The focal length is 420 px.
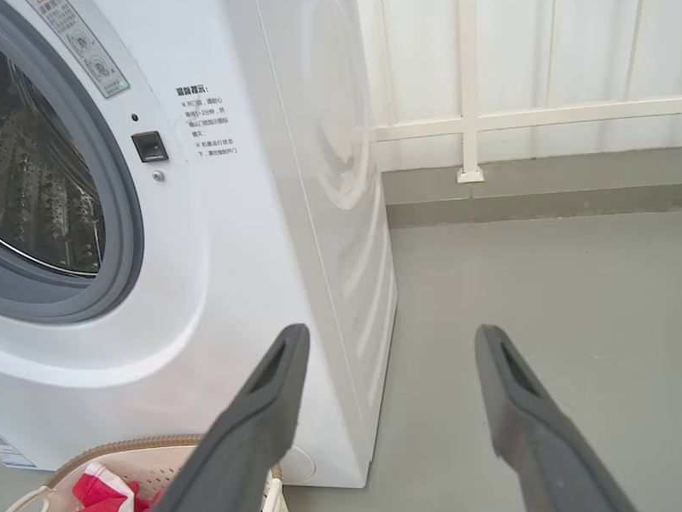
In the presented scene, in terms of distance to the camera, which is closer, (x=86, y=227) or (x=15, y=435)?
(x=15, y=435)

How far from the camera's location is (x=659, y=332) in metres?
0.702

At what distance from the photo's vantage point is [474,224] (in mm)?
1192

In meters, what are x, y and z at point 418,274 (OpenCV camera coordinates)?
(0.189, 0.047, 1.020)

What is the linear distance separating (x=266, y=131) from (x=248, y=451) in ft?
0.935

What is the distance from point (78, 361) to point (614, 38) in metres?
1.362

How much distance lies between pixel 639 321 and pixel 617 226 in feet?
1.302

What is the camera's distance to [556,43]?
1.100 m

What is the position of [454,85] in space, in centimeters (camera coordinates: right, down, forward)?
(32.8, -48.9, 124.6)

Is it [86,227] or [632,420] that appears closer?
[632,420]

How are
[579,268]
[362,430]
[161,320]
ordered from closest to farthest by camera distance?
[161,320], [362,430], [579,268]

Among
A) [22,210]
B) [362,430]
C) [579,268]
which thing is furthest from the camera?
[579,268]

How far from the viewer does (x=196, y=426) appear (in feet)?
1.692

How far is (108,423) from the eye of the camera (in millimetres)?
549

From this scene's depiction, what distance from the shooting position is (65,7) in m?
0.315

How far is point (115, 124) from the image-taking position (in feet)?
1.162

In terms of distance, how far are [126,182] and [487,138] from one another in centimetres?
121.0

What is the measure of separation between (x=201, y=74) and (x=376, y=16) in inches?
41.30

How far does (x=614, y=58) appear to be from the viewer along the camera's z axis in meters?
1.103

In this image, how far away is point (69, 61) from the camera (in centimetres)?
33.5

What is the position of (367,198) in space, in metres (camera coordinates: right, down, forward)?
(0.041, -0.087, 0.661)

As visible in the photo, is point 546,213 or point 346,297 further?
point 546,213

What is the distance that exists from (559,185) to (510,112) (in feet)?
0.818
